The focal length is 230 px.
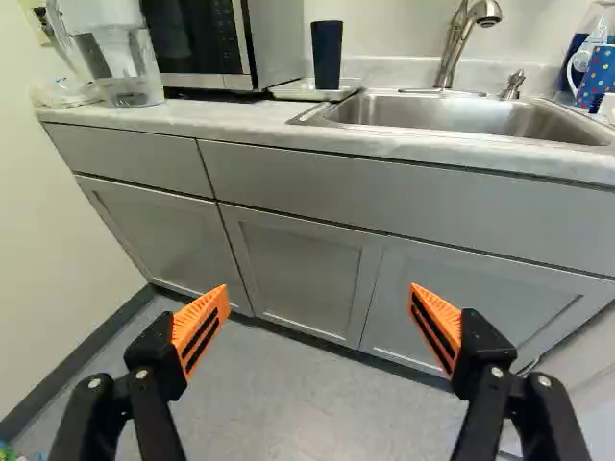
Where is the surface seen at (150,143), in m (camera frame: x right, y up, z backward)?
(-0.423, 0.251, -0.579)

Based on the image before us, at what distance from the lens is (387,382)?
892mm

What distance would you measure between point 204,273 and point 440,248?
0.821 m

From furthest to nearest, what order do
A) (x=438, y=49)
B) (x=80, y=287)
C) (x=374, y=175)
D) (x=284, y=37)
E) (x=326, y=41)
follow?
(x=80, y=287) > (x=438, y=49) > (x=284, y=37) > (x=326, y=41) > (x=374, y=175)

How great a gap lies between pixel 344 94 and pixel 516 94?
0.515 m

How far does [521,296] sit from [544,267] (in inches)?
4.14

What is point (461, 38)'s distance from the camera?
0.595 meters

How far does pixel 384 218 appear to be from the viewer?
0.492 m

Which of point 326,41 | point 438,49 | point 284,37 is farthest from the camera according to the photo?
point 438,49

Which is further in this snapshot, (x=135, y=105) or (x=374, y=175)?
(x=135, y=105)

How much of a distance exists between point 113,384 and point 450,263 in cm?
56.8

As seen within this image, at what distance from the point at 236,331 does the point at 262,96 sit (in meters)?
0.941

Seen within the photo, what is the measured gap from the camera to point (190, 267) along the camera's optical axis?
2.958 feet

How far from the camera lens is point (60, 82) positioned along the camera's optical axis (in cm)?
66.3

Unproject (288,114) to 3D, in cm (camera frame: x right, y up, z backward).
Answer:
(-6.3, 29.0, -52.1)

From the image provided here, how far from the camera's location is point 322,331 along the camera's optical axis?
0.893m

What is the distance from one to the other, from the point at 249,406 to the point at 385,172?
914mm

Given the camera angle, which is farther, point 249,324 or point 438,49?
point 249,324

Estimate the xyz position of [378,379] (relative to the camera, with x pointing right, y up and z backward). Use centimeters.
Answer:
(24.4, -54.5, -90.0)

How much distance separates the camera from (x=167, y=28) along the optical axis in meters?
0.568

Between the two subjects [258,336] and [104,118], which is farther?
[258,336]

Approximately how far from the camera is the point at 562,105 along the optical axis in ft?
1.993

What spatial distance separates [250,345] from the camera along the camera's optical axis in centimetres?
99.4
